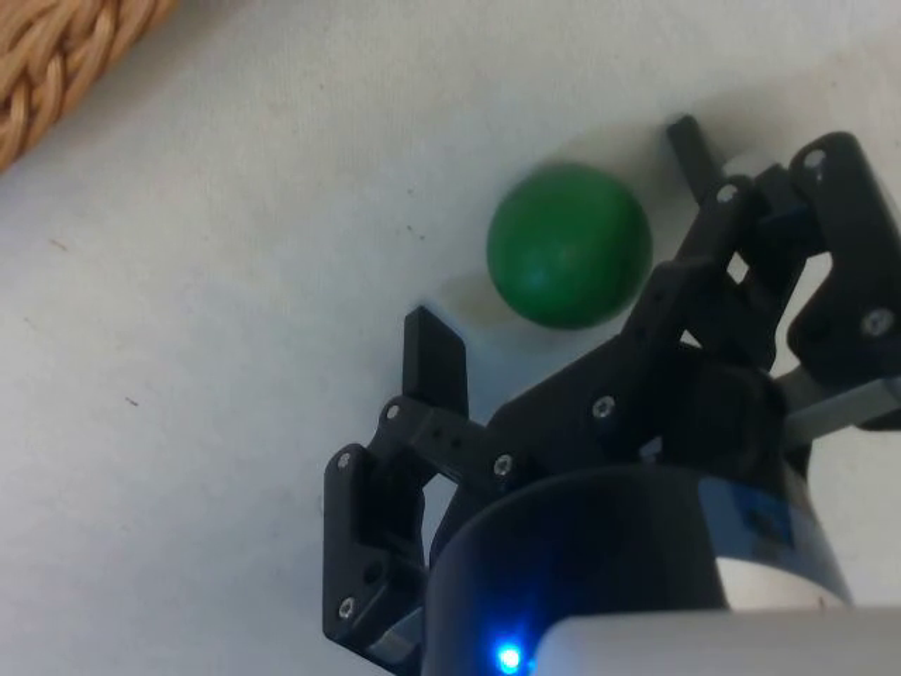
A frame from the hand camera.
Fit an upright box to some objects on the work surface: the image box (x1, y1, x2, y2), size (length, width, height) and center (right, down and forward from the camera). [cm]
green ball: [487, 165, 652, 328], [4.1, 3.1, 4.1], [3.0, -2.8, 22.7] cm

